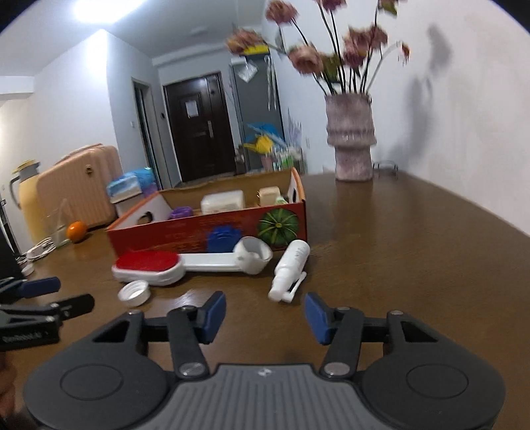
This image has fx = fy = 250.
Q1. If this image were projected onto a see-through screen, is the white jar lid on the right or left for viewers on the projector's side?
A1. left

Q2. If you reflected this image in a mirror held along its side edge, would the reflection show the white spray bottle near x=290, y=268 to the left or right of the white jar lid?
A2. left

